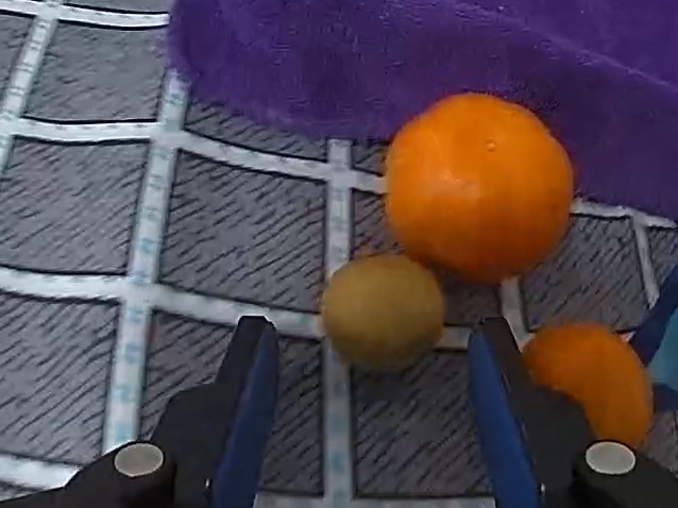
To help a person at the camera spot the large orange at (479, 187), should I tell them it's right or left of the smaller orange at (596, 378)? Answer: Left
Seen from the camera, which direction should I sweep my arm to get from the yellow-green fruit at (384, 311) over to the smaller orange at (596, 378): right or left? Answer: Right
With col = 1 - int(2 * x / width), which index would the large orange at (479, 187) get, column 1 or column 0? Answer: Column 0
